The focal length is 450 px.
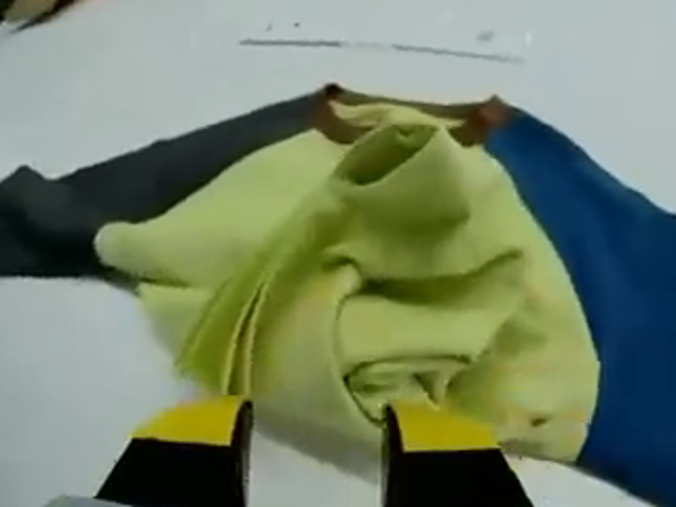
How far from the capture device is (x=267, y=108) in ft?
1.103

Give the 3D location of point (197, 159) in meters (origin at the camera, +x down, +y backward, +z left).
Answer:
(-0.067, -0.310, 0.102)

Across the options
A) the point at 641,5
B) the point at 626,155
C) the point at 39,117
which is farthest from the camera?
the point at 39,117

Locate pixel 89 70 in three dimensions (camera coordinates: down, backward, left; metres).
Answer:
(-0.239, -0.500, 0.335)

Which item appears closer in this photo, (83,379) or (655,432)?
(655,432)

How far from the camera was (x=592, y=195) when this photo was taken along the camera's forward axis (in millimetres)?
222

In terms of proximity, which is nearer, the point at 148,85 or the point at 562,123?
the point at 562,123

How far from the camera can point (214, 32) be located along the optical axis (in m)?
0.480

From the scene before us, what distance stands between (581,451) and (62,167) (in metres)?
0.430

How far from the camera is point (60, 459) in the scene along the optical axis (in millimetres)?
177

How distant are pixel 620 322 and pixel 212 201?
240mm

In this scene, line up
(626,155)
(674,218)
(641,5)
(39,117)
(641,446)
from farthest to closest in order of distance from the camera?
(39,117) > (641,5) > (626,155) > (674,218) > (641,446)

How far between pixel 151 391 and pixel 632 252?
9.81 inches

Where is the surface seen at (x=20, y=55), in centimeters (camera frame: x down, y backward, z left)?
(-39.7, -69.9, 67.0)

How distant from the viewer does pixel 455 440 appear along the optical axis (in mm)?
91

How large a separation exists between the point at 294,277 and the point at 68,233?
19.9 centimetres

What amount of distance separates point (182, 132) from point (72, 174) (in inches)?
4.20

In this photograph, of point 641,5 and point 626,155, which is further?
point 641,5

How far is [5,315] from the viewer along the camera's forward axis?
245 mm

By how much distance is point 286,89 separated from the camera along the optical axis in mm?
352

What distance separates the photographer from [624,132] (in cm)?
25.2

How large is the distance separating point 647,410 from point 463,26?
14.32 inches

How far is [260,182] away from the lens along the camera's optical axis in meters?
0.279
